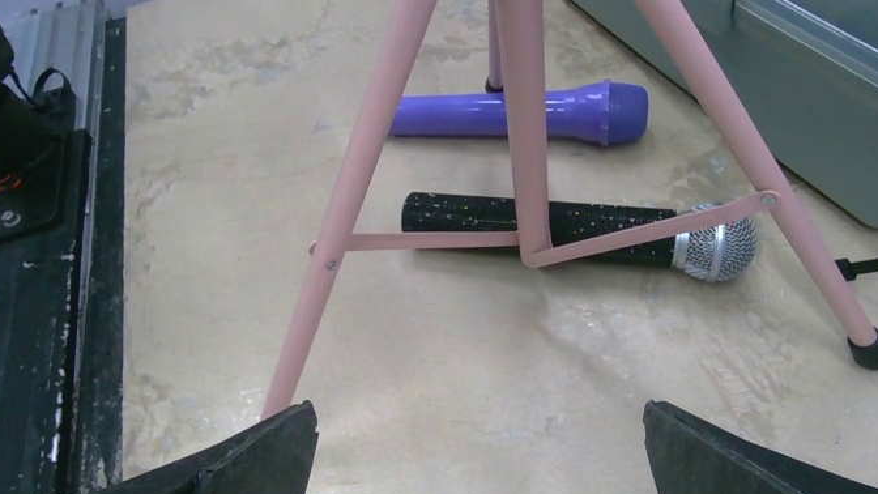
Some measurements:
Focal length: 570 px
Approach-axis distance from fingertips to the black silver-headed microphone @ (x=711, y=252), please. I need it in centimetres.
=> Around 18.3 centimetres forward.
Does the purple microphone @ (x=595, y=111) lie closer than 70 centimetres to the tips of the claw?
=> yes
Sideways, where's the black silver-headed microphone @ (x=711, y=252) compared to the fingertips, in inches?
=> For the black silver-headed microphone @ (x=711, y=252): 5.6 inches right.
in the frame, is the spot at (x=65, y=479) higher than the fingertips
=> No.
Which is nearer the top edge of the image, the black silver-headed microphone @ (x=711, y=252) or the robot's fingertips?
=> The black silver-headed microphone @ (x=711, y=252) is closer to the top edge than the robot's fingertips.
